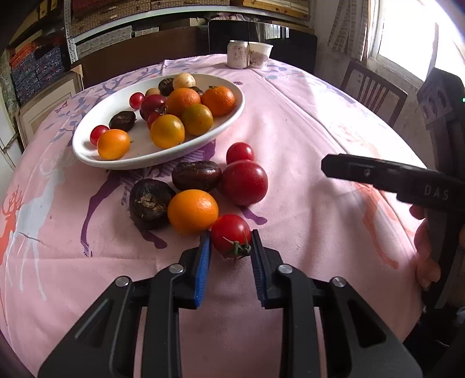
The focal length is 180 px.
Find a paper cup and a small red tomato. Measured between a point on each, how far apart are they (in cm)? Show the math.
Paper cup: at (259, 51), depth ≈ 40.2 cm
Small red tomato: at (239, 151), depth ≈ 16.5 cm
Difference across the image ≈ 37.9 cm
Depth difference = 40.2 - 16.5 = 23.7 cm
Total distance = √(difference across the image² + depth difference²) = √(37.9² + 23.7²) = 44.7 cm
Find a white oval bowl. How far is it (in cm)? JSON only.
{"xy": [113, 103], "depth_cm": 24.4}
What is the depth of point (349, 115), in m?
0.291
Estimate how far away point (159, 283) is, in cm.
6.5
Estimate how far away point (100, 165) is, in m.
0.139
